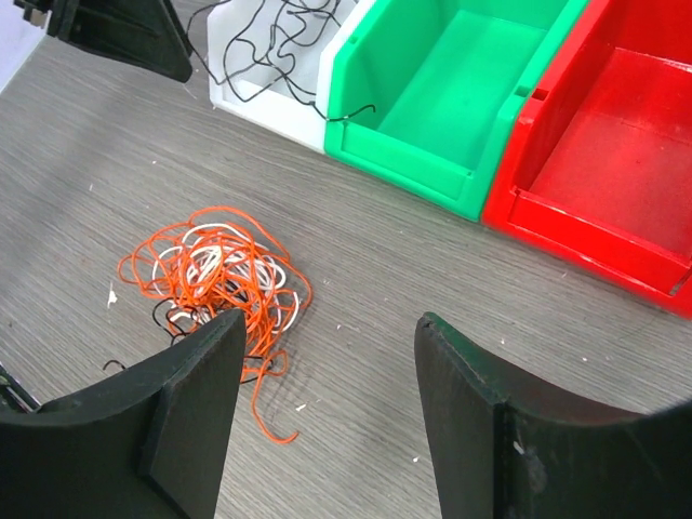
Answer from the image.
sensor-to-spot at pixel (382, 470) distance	28 centimeters
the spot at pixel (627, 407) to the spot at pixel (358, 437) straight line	15 centimeters
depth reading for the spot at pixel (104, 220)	41 centimeters
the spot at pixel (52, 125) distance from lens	48 centimeters
